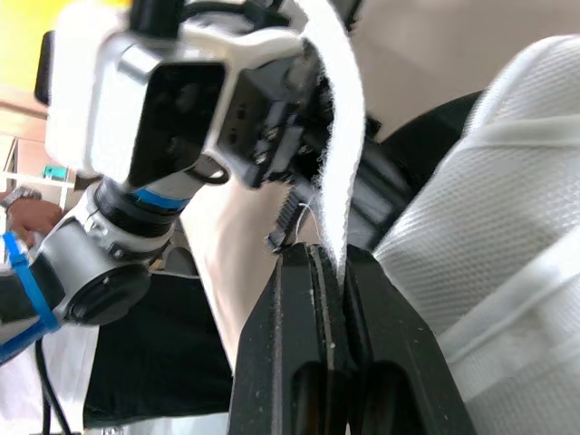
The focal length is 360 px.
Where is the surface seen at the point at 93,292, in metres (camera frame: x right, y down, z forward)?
(-0.133, 0.049, 0.240)

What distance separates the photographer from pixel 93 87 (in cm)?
9.8

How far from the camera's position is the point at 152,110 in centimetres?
10.2

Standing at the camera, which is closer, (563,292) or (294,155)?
(563,292)

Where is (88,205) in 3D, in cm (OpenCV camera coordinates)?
(-13.3, -0.9, 23.4)

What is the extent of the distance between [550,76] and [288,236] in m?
0.12

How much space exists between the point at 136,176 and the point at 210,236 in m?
0.23

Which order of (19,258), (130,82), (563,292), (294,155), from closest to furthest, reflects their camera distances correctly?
(563,292)
(130,82)
(294,155)
(19,258)

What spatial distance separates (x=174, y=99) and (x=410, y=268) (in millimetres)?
85

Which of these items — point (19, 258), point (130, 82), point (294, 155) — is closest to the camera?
point (130, 82)

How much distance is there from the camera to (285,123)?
0.13 meters

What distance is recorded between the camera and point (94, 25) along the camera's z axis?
9.4cm

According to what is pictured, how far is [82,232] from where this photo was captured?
0.24m

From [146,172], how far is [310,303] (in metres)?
0.08

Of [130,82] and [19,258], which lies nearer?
[130,82]

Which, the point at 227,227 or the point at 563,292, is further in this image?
the point at 227,227

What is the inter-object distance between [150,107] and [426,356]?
9.3 centimetres

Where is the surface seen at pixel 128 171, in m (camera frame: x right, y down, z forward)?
(-0.049, -0.015, 0.108)

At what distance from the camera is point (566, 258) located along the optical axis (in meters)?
0.07

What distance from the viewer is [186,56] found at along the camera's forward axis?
10.6 centimetres

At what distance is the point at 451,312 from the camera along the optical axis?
0.09m

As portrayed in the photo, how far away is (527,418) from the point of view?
0.07m

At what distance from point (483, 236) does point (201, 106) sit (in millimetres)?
96
